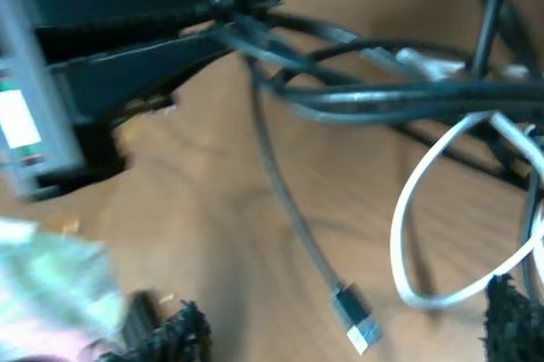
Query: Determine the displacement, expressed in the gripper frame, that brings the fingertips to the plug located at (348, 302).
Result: 0.010 m right, then 0.110 m down, then 0.141 m forward
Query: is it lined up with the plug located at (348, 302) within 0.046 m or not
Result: No
